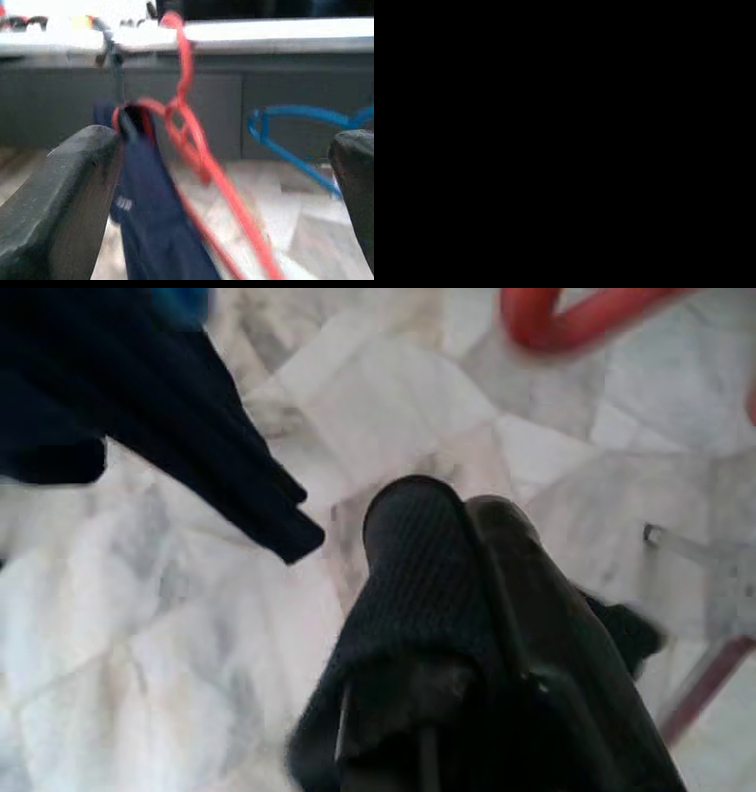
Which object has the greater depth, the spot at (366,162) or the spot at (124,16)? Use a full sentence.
Between the spot at (366,162) and the spot at (124,16), the object deeper in the scene is the spot at (124,16).
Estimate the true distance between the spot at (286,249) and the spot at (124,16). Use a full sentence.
The spot at (124,16) lies at a distance from the spot at (286,249) of about 0.994 m.
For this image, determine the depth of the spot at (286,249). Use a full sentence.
The photo places the spot at (286,249) at a depth of 1.022 m.
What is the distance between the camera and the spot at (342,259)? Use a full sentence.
From the look of it, the spot at (342,259) is 0.983 m from the camera.
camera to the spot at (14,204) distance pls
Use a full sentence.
The z-distance from the camera to the spot at (14,204) is 0.065 m.
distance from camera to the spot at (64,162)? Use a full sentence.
From the viewpoint of this photo, the spot at (64,162) is 0.075 m away.
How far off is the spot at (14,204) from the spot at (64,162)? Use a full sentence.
The spot at (64,162) and the spot at (14,204) are 0.014 m apart.
